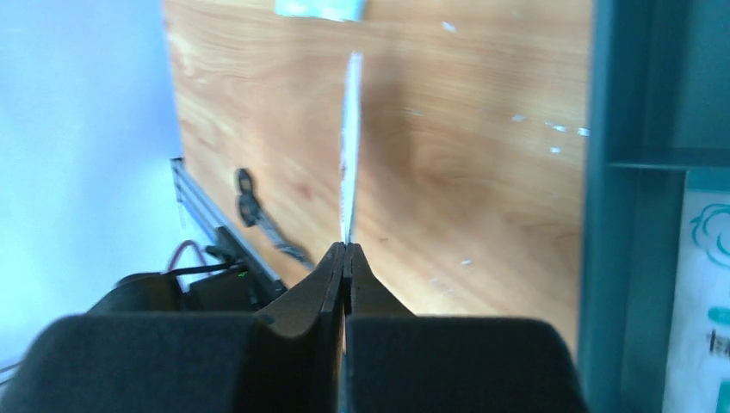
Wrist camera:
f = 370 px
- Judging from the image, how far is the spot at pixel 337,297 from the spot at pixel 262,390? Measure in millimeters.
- Approx. 51mm
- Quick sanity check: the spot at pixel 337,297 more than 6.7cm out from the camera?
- Yes
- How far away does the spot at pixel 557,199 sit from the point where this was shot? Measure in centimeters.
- Approx. 13.4cm
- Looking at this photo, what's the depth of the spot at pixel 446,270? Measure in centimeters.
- Approx. 18.6cm
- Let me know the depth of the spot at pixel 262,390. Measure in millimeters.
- Approx. 39mm
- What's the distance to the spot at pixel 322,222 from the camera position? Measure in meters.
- Approx. 0.271m
